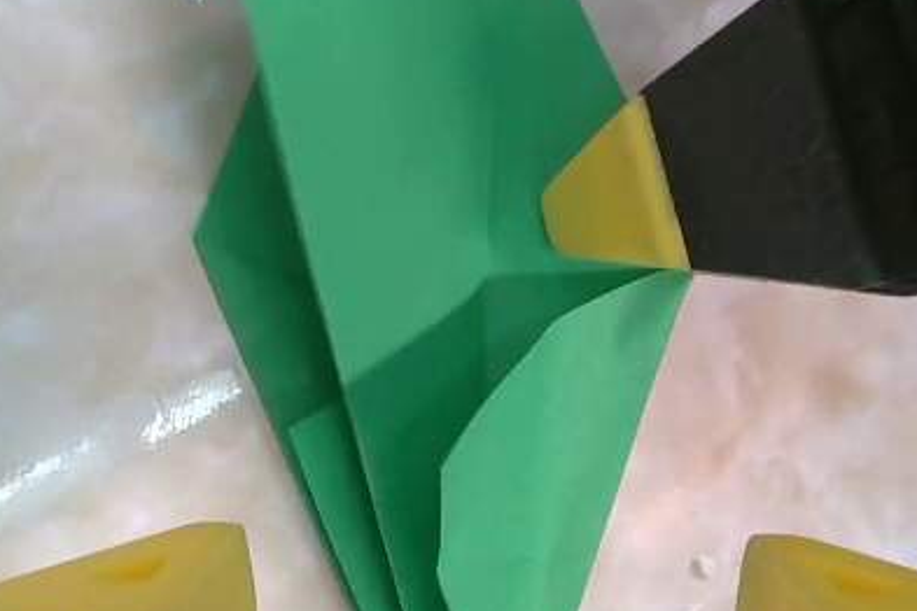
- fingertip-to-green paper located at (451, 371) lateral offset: 1 centimetre left.
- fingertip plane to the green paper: 11 centimetres.
